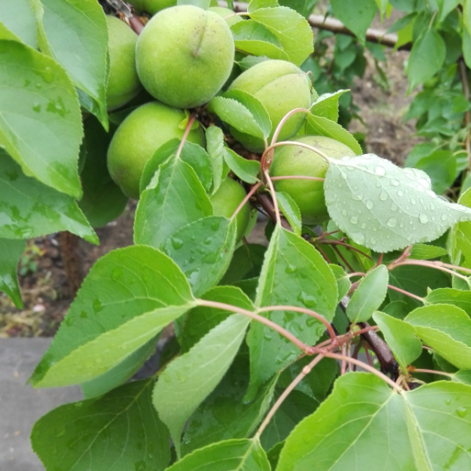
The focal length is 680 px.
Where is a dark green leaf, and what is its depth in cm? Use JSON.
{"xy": [114, 315], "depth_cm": 23.3}
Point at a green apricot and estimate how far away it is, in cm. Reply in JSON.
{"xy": [184, 56], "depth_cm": 27.5}
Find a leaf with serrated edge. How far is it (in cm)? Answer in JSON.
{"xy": [294, 290], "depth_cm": 25.8}
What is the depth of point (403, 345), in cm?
25.4
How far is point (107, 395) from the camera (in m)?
0.285
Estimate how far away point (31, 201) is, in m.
0.245
